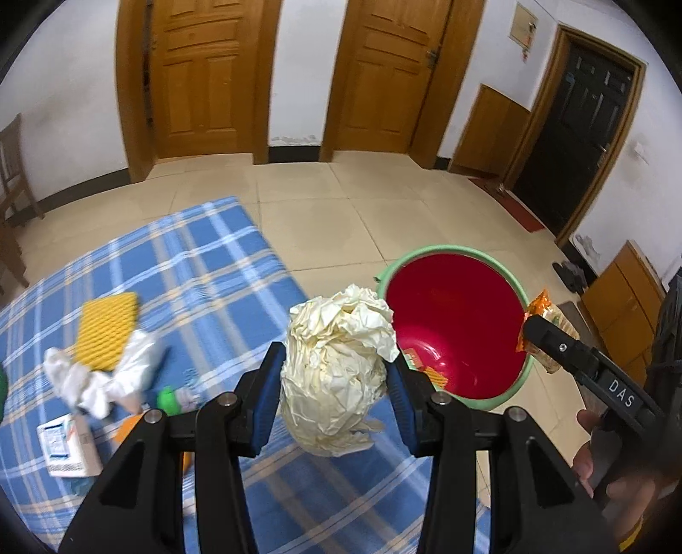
How far do you reckon pixel <293, 463> is from pixel <189, 197> in m? Reply in plain English. Answer: The distance of pixel <293, 463> from pixel <189, 197> is about 1.46 m.
distance camera pixel <189, 197>
[m] Reply in plain English. Answer: Looking through the camera, pixel <189, 197> is about 1.23 m away.
Distance from pixel <317, 157> to pixel <273, 187> in m? Reply in plain English. Answer: The distance from pixel <273, 187> to pixel <317, 157> is 0.47 m.
what's the gap in depth from pixel <293, 463> to pixel <273, 187>
[m] Reply in plain English. Answer: Measured from the camera, pixel <273, 187> sits behind pixel <293, 463> by 1.23 m.
Need to know the nearer one: pixel <162, 227> or pixel <461, 145>. Reply in plain English. Answer: Between pixel <162, 227> and pixel <461, 145>, the one that comes first in depth is pixel <162, 227>.
Need to know the nearer one: pixel <261, 259> or pixel <317, 157>. Reply in plain English. Answer: Comparing how far pixel <261, 259> and pixel <317, 157> are from the camera, the nearer is pixel <261, 259>.
